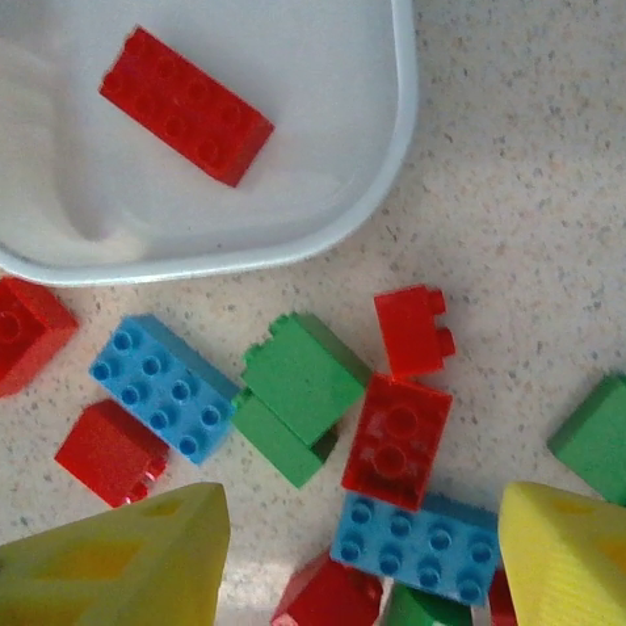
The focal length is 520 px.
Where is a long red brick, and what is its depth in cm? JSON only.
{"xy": [185, 104], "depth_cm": 20.1}
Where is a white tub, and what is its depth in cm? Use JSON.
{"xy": [328, 232], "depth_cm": 15.1}
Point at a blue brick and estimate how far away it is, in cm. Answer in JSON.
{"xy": [425, 540], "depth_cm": 20.0}
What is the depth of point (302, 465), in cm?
19.4
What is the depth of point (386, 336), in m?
0.187
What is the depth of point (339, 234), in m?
0.151
